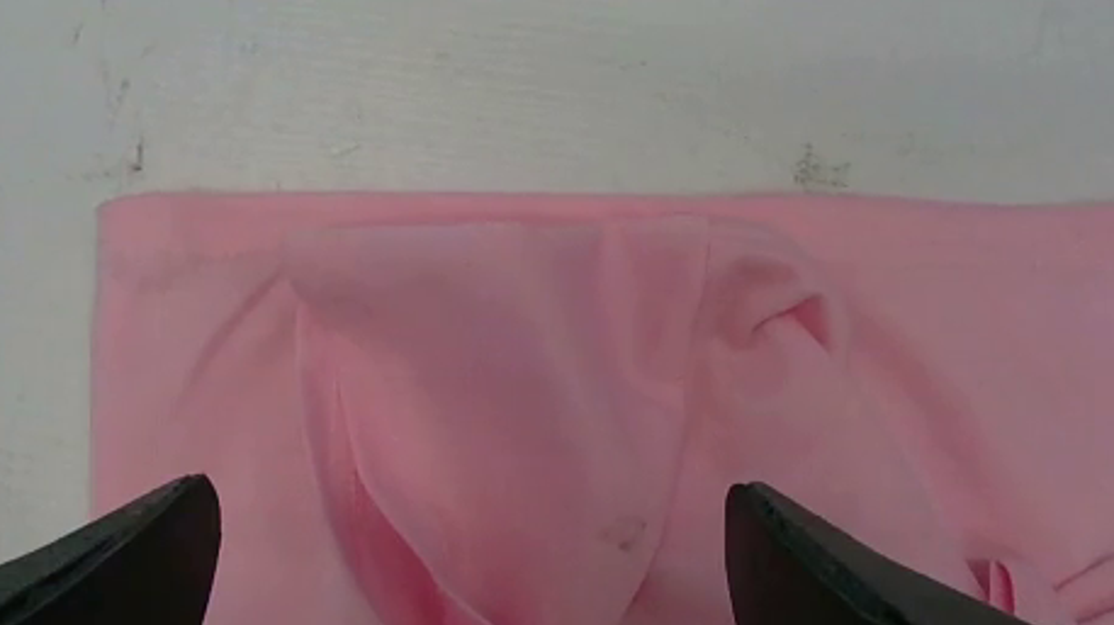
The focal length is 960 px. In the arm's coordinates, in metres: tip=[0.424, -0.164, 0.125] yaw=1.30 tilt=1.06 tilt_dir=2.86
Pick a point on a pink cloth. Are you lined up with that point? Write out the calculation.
Pink cloth: at (470, 414)
Going straight down, the gripper lands at: (482, 523)
Gap right in the image ≈ -0.004 m
Gap up in the image ≈ 0.029 m
Image right, in the arm's axes = (cos(yaw), sin(yaw)) = (cos(1.30), sin(1.30)) = (0.267, 0.964)
Image up, in the arm's axes = (-sin(yaw), cos(yaw)) = (-0.964, 0.267)
Move = gap right × image right + gap up × image up = -0.004 × (0.267, 0.964) + 0.029 × (-0.964, 0.267) = (-0.029, 0.004) m
New position = tip + move = (0.424, -0.164) + (-0.029, 0.004) = (0.395, -0.160) m
Length of the move = √((-0.029)² + 0.004²) = 0.029 m
Lined up (within 0.02 m)? 0.029 ≥ 0.02, so no
